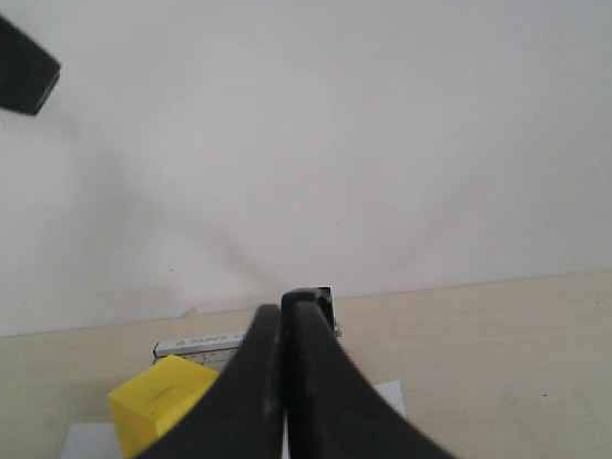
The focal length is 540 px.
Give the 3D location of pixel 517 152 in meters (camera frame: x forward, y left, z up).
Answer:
(0.621, -0.237, 0.087)

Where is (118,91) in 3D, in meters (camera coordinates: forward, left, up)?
(0.616, 0.216, 0.158)

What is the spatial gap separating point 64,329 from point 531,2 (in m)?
0.688

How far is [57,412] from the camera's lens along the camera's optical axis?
22.10 inches

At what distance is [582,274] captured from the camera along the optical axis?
669 mm

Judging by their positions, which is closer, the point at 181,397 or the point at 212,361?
the point at 181,397

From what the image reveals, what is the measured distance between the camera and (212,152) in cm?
63.7

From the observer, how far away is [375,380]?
532 mm

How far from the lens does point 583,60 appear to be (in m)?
0.581

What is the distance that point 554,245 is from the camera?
25.99 inches

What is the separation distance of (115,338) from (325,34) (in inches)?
17.60

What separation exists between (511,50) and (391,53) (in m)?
0.125

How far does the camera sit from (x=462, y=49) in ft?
1.910

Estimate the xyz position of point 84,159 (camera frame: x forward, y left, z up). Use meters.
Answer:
(0.648, 0.266, 0.085)

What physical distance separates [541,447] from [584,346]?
147 mm

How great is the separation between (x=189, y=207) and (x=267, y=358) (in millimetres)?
591

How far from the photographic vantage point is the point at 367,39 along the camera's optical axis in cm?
58.2

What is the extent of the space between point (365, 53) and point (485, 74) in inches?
5.16

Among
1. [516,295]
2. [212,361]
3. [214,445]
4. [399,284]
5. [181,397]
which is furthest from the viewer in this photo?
[399,284]

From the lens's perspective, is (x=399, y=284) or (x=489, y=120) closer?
(x=489, y=120)

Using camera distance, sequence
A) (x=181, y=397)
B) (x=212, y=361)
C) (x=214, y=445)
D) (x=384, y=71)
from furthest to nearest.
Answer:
(x=384, y=71) > (x=212, y=361) > (x=181, y=397) > (x=214, y=445)

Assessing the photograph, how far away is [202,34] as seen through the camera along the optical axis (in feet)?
1.929

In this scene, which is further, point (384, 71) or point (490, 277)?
point (490, 277)
